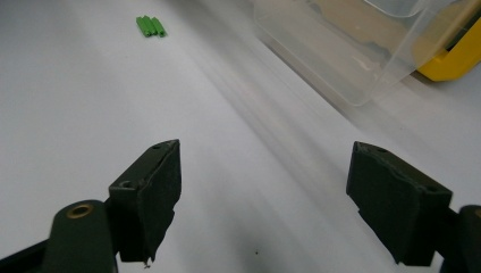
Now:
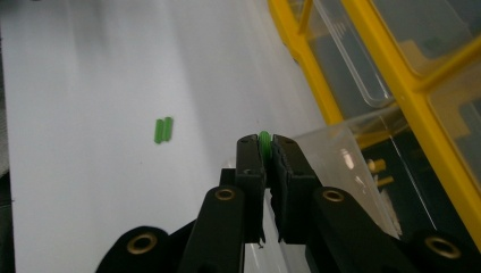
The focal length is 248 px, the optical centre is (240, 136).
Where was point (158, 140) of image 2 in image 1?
[146, 34]
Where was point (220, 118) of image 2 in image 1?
[205, 12]
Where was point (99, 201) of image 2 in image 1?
[87, 102]
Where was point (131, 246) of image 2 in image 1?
on the gripper
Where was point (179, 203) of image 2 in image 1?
[188, 77]
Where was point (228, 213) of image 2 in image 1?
on the gripper
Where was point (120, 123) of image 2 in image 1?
[97, 37]
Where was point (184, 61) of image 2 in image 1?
out of view
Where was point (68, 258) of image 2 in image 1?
[57, 167]
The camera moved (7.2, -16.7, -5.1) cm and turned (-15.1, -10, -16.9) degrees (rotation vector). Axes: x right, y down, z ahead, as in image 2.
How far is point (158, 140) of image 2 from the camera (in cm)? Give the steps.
Same point in image 1: (146, 34)
Lens distortion: small
With the camera's turn undone = (146, 34) rotated by (15.1, 10, 16.9) degrees = (228, -68)
Shift in y = -68 - 140 = -208 px
Pixels from centre = -68 - 136 = -204 px
Depth = (focal length * move down - pixels from centre * move ahead) / shift = (248 * (-16.7) - (-204) * (-5.1)) / (-208) = (-4141.6 - 1040.4) / (-208) = -5182 / (-208) = 24.9 cm
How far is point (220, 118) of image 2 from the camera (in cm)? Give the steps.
Same point in image 1: (205, 12)
Lens distortion: small
With the camera's turn undone = (205, 12) rotated by (15.1, 10, 16.9) degrees = (302, -84)
Shift in y = -84 - 118 = -202 px
Pixels from centre = -84 - 136 = -220 px
Depth = (focal length * move down - pixels from centre * move ahead) / shift = (248 * (-16.7) - (-220) * (-5.1)) / (-202) = (-4141.6 - 1122) / (-202) = -5263.6 / (-202) = 26.1 cm
